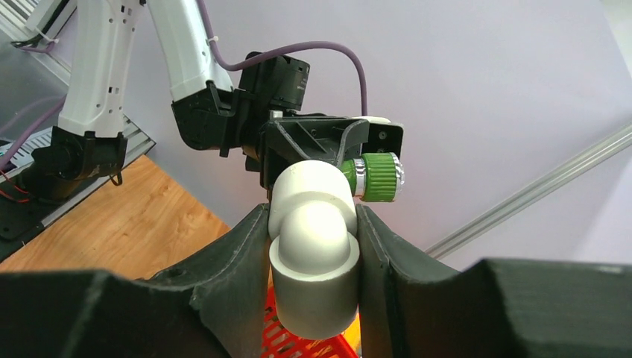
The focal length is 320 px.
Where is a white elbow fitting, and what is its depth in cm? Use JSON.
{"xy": [312, 225], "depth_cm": 11.0}
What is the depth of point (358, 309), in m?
0.122
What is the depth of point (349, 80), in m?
0.718
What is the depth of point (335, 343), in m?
0.441
